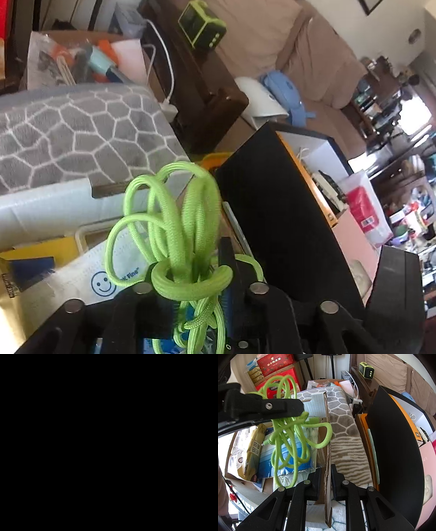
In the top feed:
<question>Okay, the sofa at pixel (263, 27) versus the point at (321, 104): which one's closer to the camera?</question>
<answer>sofa at pixel (263, 27)</answer>
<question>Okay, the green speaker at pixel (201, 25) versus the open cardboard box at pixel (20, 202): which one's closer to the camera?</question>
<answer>open cardboard box</answer>
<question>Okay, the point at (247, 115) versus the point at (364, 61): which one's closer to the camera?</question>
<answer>point at (247, 115)</answer>
